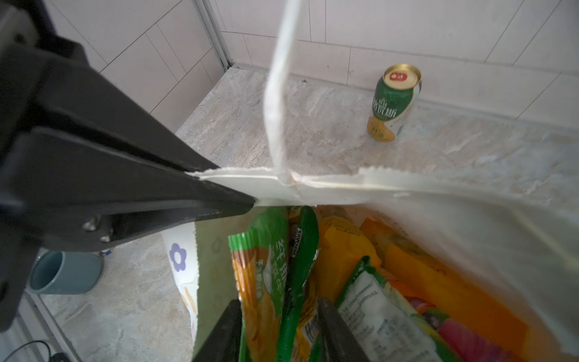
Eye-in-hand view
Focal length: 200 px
Prompt: How far is the spot at pixel (366,91) from the spot at pixel (259,307)?
(A) 301 mm (B) 519 mm
Response: B

Prompt: How much distance separates the camera from the spot at pixel (322,333)?
(A) 81 mm (B) 50 mm (C) 31 mm (D) 131 mm
Response: A

Prompt: Depth to the spot at pixel (259,307), please.
(A) 87 mm (B) 49 mm (C) 27 mm
Response: A

Prompt: camera to the spot at pixel (442,133) distance pls
(A) 390 mm (B) 199 mm
Response: A

Prompt: What's the length of the vector from the spot at pixel (474,84) to the spot at pixel (58,116)?
(A) 559 mm (B) 381 mm
Response: A

Prompt: From this vantage point, how far off is the spot at pixel (83,348)?
(A) 363 mm (B) 187 mm
Response: A

Prompt: Measured from the camera, is the spot at pixel (474,84) farther than the spot at pixel (58,116)?
(A) Yes (B) No
Response: A

Prompt: Please tell me the depth of the spot at pixel (366,91) as seen from the camera.
(A) 2232 mm (B) 219 mm (C) 1029 mm (D) 475 mm
Response: D

